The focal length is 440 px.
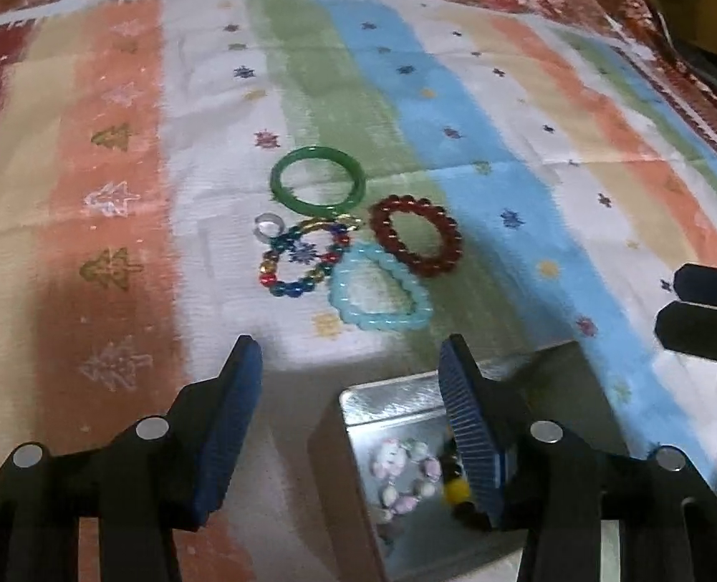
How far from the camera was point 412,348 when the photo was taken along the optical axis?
0.28 metres

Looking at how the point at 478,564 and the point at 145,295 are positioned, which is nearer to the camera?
the point at 478,564

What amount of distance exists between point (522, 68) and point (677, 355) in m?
0.46

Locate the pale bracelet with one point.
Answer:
(401, 471)

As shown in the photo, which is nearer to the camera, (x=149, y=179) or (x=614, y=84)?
(x=149, y=179)

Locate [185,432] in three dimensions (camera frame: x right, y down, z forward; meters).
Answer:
(-0.034, 0.029, 0.080)

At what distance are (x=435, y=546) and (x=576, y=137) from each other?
489mm

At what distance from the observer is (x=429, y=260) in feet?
1.06

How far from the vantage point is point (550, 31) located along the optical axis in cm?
72.2

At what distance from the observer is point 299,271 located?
0.958ft

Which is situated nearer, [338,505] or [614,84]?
[338,505]

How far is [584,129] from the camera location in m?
0.51

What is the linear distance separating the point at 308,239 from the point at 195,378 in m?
0.13

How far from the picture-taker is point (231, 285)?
273 millimetres

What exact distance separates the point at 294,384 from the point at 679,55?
53.62 inches

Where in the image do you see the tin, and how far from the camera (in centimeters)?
(343, 469), 17.8 centimeters

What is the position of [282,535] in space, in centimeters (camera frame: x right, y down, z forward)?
(-3.7, 12.5, 19.6)

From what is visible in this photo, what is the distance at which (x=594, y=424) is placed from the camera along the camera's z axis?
0.21 m

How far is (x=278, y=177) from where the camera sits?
0.34 metres
